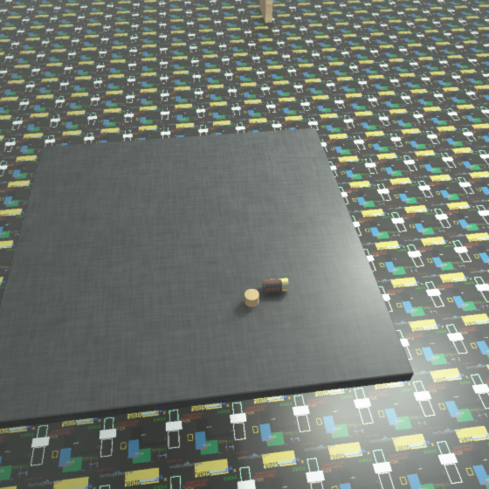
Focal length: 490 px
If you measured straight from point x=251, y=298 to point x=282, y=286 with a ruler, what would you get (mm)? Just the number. 69
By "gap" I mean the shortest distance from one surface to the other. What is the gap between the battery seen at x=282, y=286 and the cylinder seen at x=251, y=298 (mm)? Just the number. 16
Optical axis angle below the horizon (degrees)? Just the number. 47
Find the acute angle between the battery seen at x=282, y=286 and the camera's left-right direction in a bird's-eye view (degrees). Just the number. 3
